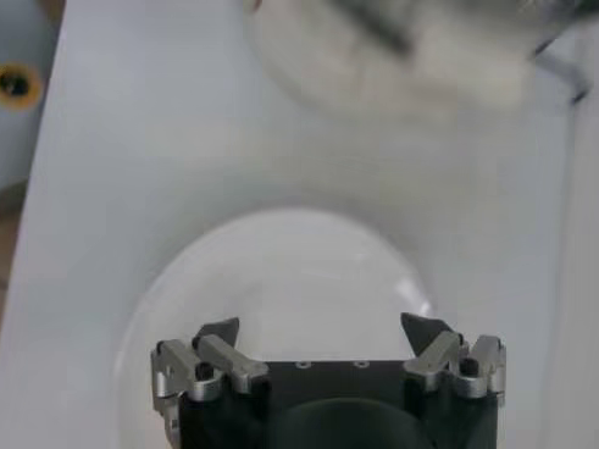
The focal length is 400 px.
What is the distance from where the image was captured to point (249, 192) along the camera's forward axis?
0.389m

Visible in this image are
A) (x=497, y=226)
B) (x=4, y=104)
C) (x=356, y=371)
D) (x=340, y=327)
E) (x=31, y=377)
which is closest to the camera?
(x=356, y=371)

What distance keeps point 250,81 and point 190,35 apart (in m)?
0.067

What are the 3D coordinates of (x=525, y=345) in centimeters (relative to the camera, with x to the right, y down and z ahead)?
(27.9, 14.9, 48.6)

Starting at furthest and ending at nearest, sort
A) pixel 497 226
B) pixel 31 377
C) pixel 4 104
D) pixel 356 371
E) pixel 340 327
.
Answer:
1. pixel 4 104
2. pixel 497 226
3. pixel 340 327
4. pixel 31 377
5. pixel 356 371

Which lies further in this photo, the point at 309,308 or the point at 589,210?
the point at 589,210

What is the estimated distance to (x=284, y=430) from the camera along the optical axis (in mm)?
130

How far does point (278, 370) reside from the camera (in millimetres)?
161

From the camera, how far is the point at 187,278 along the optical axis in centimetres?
35.1

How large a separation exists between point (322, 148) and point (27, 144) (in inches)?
26.87

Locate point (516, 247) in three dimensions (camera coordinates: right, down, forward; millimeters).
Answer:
(267, 28, 487)

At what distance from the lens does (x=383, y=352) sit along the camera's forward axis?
1.377ft

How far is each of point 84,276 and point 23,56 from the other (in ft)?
2.260

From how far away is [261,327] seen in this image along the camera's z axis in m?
0.381

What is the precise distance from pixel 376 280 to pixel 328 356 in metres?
0.091

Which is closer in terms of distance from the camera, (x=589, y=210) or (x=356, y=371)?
(x=356, y=371)

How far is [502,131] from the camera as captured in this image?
1.603 ft

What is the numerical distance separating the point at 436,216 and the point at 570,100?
26.6cm

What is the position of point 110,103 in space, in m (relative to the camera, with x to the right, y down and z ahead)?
(-0.166, -0.106, 0.354)

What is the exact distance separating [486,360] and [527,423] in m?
0.425

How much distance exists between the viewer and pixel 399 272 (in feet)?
1.345

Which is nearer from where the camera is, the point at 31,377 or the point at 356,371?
the point at 356,371

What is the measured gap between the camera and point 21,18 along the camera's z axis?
2.645 ft
